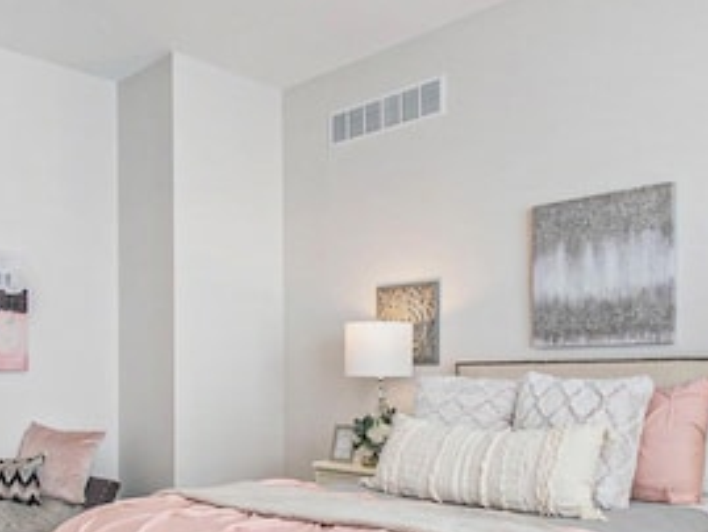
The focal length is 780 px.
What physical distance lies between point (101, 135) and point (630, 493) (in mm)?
3646

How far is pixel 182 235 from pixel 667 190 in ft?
8.29

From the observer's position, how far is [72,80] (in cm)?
469

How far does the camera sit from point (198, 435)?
169 inches

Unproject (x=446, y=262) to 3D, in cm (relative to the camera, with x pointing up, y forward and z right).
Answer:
(1, 401, 48)

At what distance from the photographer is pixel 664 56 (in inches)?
128

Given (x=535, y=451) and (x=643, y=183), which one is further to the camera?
(x=643, y=183)

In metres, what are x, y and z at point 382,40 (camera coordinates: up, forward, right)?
(1.18, 4.30, 0.16)

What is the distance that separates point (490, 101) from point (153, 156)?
193 cm

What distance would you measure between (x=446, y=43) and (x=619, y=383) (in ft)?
6.90

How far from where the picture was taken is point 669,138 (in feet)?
10.5

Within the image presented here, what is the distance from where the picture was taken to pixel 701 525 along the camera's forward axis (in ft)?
7.43

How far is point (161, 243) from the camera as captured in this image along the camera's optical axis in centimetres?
443

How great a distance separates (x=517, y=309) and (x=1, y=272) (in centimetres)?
273

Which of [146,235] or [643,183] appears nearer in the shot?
[643,183]

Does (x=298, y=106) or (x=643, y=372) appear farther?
(x=298, y=106)

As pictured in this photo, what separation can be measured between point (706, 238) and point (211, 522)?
217 cm

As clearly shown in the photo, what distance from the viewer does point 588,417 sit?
270 cm

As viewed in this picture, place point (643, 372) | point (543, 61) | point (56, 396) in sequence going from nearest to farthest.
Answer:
point (643, 372) < point (543, 61) < point (56, 396)

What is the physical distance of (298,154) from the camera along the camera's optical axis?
192 inches

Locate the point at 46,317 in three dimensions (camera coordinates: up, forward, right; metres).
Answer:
(-0.30, 4.44, -1.72)

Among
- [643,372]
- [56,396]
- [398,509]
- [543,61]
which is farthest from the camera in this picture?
[56,396]

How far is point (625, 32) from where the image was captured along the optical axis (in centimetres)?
338
